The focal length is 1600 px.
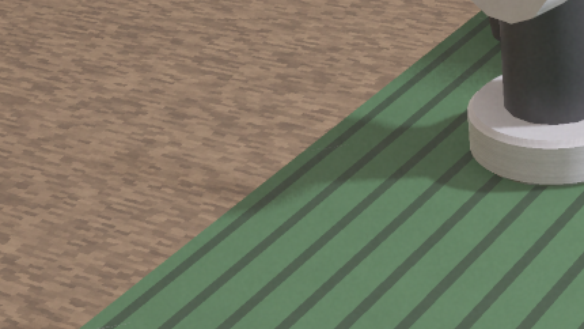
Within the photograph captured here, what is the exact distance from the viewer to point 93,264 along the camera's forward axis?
8.557ft

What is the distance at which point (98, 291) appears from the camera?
8.317ft

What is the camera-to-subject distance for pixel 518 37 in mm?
1043

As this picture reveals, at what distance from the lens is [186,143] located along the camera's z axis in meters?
2.939

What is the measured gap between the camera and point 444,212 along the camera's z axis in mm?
1046

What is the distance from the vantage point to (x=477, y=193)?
1063 mm
